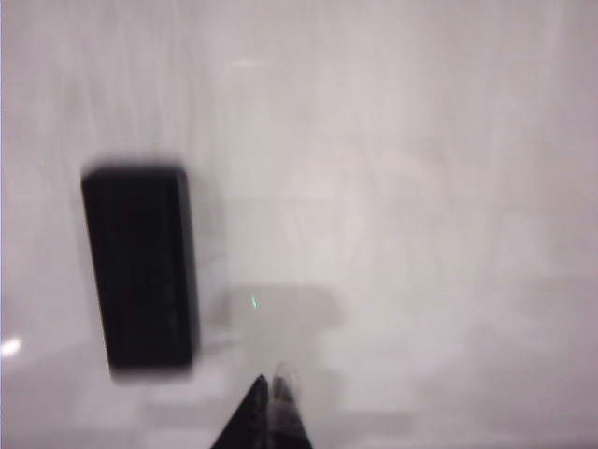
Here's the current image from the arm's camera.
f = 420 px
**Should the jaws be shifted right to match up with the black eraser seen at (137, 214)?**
no

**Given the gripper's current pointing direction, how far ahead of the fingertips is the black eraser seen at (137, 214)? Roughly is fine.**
0.13 m

